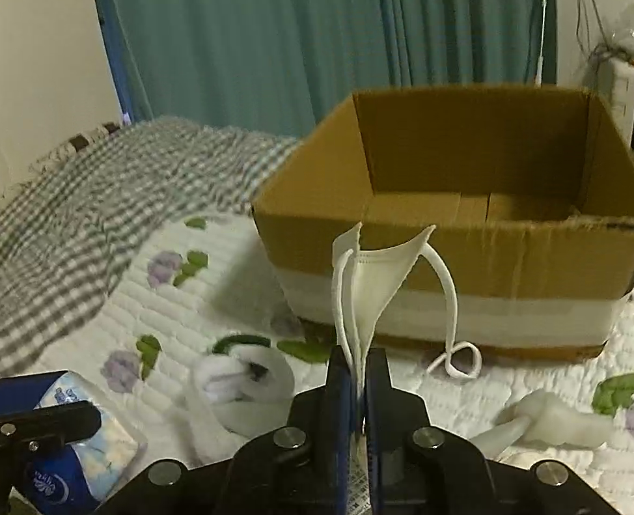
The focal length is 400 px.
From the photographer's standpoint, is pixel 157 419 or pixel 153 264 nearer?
pixel 157 419

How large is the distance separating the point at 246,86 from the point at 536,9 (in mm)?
1462

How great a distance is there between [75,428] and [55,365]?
21.5cm

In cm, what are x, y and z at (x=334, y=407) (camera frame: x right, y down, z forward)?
(0.4, 3.4, 8.8)

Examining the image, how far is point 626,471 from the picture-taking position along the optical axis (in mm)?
150

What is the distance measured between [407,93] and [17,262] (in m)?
0.658

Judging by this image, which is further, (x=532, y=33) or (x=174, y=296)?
(x=532, y=33)

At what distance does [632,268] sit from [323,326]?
0.685ft

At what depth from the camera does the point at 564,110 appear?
0.878 ft

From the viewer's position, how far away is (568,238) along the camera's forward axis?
0.507ft

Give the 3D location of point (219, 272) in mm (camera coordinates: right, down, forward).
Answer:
(-89, 14, 356)

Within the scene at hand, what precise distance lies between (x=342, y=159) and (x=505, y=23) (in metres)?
1.912

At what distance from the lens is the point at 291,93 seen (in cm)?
146.9

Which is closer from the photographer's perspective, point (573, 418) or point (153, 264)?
point (573, 418)

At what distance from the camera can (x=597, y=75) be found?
56.13 inches

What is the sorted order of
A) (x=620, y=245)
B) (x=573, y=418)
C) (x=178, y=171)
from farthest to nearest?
(x=178, y=171) → (x=573, y=418) → (x=620, y=245)

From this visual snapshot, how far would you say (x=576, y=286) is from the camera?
0.169m

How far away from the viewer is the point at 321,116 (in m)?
1.654

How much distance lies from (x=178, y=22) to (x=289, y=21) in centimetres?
52.0

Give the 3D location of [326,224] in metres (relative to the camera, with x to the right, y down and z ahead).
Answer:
(0.005, -0.016, 0.204)

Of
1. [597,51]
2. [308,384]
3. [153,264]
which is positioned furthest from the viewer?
[597,51]

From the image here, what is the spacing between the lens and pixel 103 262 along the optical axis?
415mm

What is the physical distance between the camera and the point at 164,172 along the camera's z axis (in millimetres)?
581
